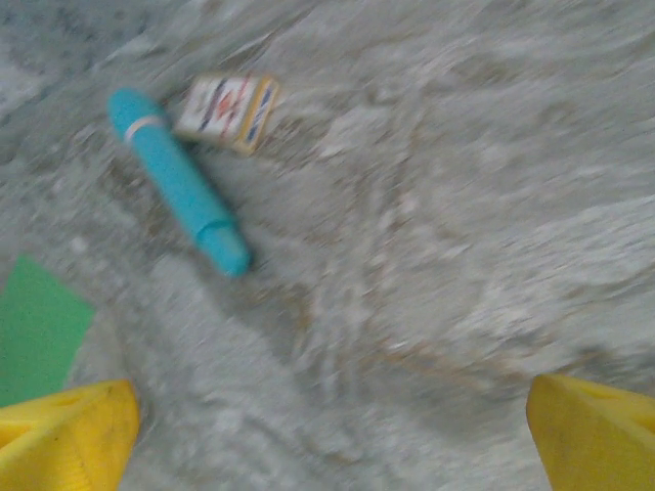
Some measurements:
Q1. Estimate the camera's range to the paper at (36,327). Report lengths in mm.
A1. Close to 412mm.

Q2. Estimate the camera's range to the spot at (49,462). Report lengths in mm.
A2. Close to 67mm.

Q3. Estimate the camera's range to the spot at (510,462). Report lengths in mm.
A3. Close to 174mm.

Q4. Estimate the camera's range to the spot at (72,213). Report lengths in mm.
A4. Close to 436mm.

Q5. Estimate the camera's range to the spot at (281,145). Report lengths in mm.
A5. Close to 298mm.

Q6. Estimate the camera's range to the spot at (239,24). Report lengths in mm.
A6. Close to 368mm.

